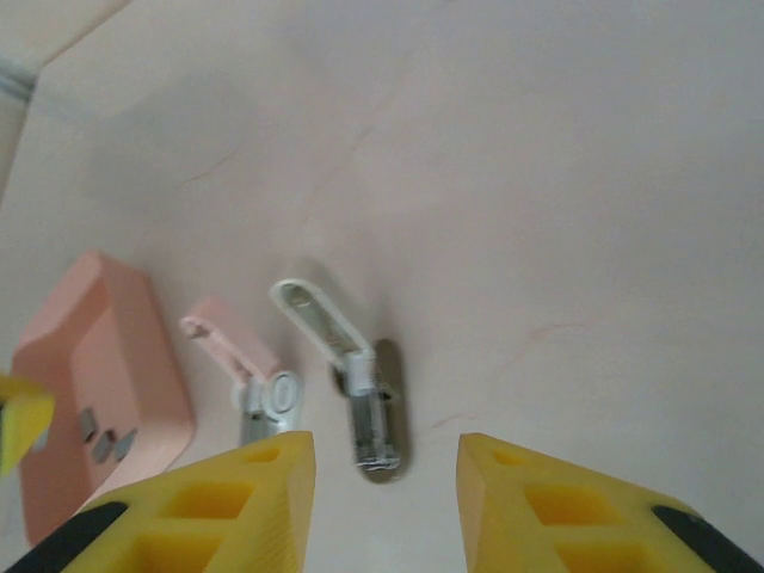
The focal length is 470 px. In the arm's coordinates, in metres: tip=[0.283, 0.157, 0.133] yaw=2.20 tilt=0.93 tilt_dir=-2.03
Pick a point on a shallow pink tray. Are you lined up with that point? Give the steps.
Shallow pink tray: at (93, 345)
Spot straight below the gripper: (539, 450)
Error right in the image ≈ -0.362 m
Error up in the image ≈ 0.078 m
Image right, in the arm's axes = (cos(yaw), sin(yaw)) = (cos(2.20), sin(2.20)) = (-0.589, 0.808)
Image up, in the arm's axes = (-sin(yaw), cos(yaw)) = (-0.808, -0.589)
Move = error right · image right + error up · image up = -0.362 · (-0.589, 0.808) + 0.078 · (-0.808, -0.589) = (0.150, -0.338) m
New position = tip + move = (0.283, 0.157) + (0.150, -0.338) = (0.433, -0.181) m
Distance to move = √(0.150² + (-0.338)²) = 0.370 m
Lined up (within 0.02 m)? 0.370 ≥ 0.02, so no
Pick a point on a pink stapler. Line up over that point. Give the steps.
Pink stapler: at (266, 394)
Spot straight below the gripper: (539, 450)
Error right in the image ≈ -0.131 m
Error up in the image ≈ 0.026 m
Image right, in the arm's axes = (cos(yaw), sin(yaw)) = (cos(2.20), sin(2.20)) = (-0.589, 0.808)
Image up, in the arm's axes = (-sin(yaw), cos(yaw)) = (-0.808, -0.589)
Move = error right · image right + error up · image up = -0.131 · (-0.589, 0.808) + 0.026 · (-0.808, -0.589) = (0.056, -0.121) m
New position = tip + move = (0.283, 0.157) + (0.056, -0.121) = (0.339, 0.036) m
Distance to move = √(0.056² + (-0.121)²) = 0.133 m
Lined up already (within 0.02 m)? 0.133 ≥ 0.02, so no
